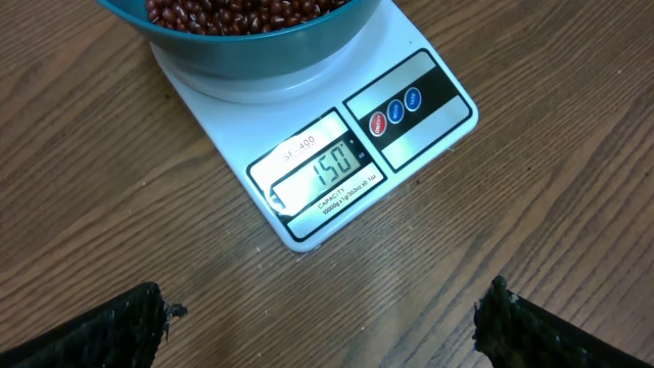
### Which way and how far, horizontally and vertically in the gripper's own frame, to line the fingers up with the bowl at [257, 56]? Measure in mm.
Move the gripper 30 mm left and 59 mm up.

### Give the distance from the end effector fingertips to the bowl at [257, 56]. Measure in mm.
It's 106 mm.

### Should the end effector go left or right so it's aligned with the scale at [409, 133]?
The answer is right.

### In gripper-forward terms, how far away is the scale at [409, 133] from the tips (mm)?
Something like 133 mm.

